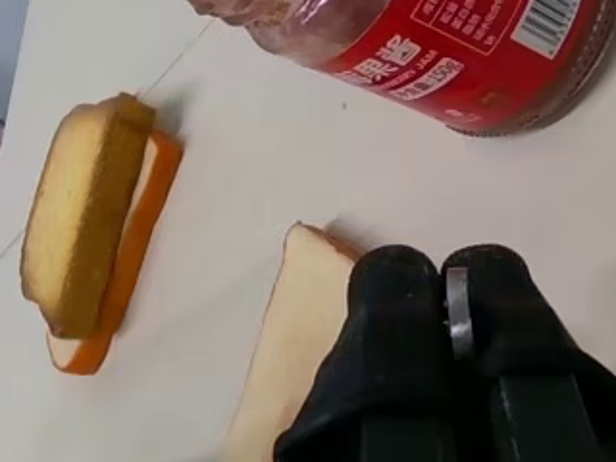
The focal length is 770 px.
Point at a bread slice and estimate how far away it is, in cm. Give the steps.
Position in the image: (91, 168)
Edges: (48, 323), (111, 99)
Size in pixels = √((111 − 48)² + (323 − 99)²) = 233 px
Actual size ≈ 10.9 cm
Distance from the camera = focal length × actual size / size in pixels = 770 × 10.9 / 233 = 36.0 cm
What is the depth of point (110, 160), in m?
0.352
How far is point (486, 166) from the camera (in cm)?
18.8
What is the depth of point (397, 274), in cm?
8.5
